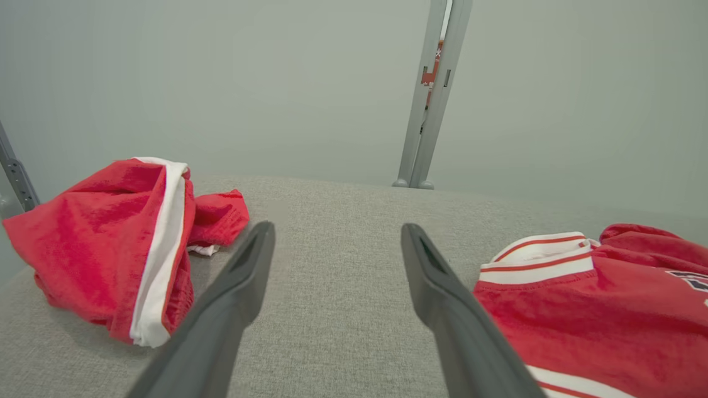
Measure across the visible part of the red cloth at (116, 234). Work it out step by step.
True span: about 11.5 cm
Edges: (66, 309), (167, 160)
Apparent span = sqrt((167 - 66)^2 + (309 - 160)^2) = 180 px
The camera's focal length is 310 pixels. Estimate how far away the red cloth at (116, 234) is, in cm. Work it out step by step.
Depth = focal length * true span / apparent span = 310 * 11.5 / 180 = 19.8 cm
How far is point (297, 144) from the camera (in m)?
0.729
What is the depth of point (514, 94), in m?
0.657
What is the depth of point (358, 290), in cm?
25.7
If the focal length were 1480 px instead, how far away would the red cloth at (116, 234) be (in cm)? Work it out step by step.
Depth = focal length * true span / apparent span = 1480 * 11.5 / 180 = 94.6 cm
